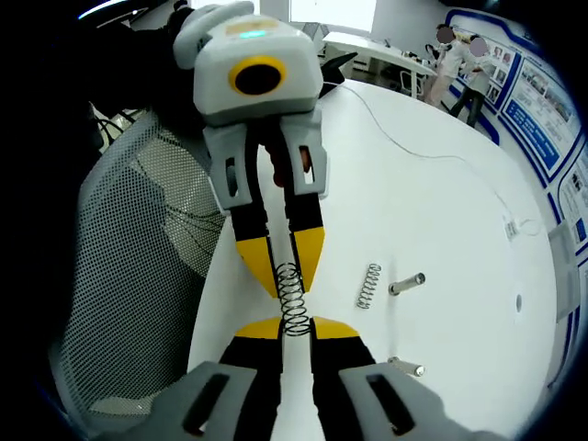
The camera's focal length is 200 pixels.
Comparing point (309, 146) and point (423, 84), the smaller distance from the camera belongs to point (309, 146).
Comparing point (375, 87) and point (158, 175), the smaller distance from the camera belongs to point (158, 175).
The image puts point (144, 272) at a depth of 17.1 cm.
From the lens, point (220, 329) is about 18.2 cm away.
The camera sees point (152, 262) at a depth of 18.4 cm.
